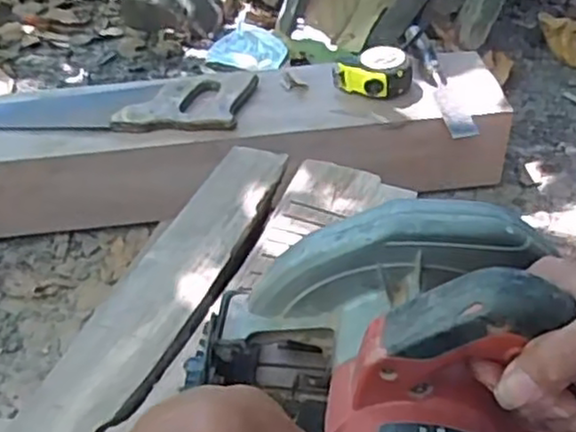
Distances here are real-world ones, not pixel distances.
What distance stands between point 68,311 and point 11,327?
0.072 metres

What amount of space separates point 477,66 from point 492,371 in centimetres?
79.5

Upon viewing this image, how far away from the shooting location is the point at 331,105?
99.5cm

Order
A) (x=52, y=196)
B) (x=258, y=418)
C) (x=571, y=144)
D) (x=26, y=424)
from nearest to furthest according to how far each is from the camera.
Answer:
(x=258, y=418)
(x=26, y=424)
(x=52, y=196)
(x=571, y=144)

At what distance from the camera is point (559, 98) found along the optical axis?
121.2 cm

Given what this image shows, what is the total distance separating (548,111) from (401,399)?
95.9cm

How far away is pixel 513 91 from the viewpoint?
1224 mm

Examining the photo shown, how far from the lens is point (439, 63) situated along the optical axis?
1.037 metres

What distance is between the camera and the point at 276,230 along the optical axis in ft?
1.874

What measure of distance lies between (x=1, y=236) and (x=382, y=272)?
0.799 meters

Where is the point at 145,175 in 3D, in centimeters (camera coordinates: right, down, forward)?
(-19.4, -5.7, 99.7)

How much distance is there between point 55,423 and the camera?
448mm

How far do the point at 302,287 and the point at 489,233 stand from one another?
0.374ft

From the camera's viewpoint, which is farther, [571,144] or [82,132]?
[571,144]

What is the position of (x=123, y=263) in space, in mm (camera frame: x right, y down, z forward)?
(-228, 66, 1016)

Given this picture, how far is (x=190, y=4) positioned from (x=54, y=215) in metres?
0.637

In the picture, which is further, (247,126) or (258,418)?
(247,126)

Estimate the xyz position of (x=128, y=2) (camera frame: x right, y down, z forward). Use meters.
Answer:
(-0.325, -0.441, 1.479)

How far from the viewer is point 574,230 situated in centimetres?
98.1

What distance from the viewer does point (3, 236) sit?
3.473 ft

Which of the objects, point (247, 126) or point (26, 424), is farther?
point (247, 126)

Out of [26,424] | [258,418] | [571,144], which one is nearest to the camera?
[258,418]

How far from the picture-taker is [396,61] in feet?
3.229
